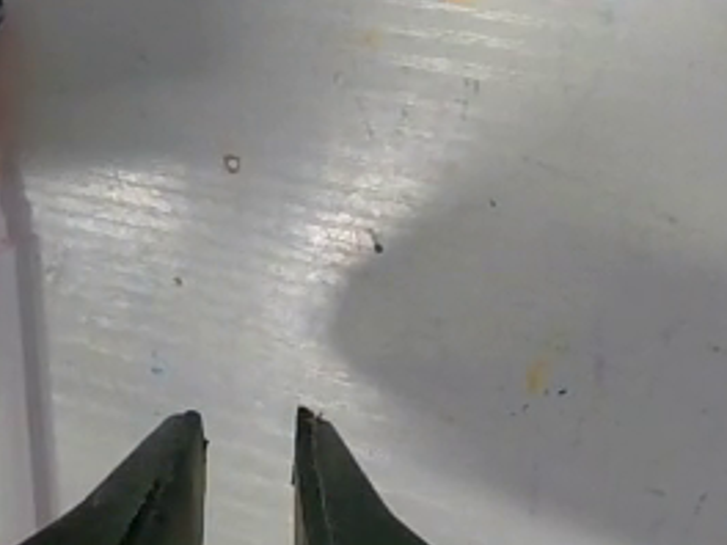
For pixel x=480, y=265 versus pixel x=373, y=535, the deeper object is pixel x=480, y=265.
By my estimate, pixel x=141, y=23 is 16.8 cm from the camera.
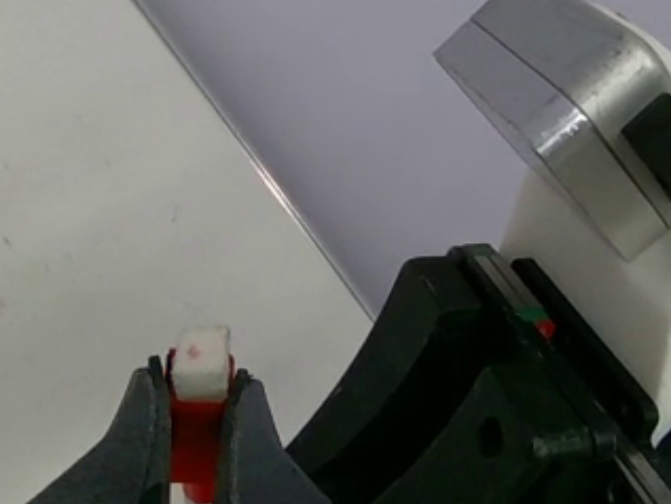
For pixel x=513, y=293 versus pixel x=216, y=96, the deeper object is pixel x=216, y=96.
By my estimate, pixel x=570, y=373 is 16.2 cm from the camera.
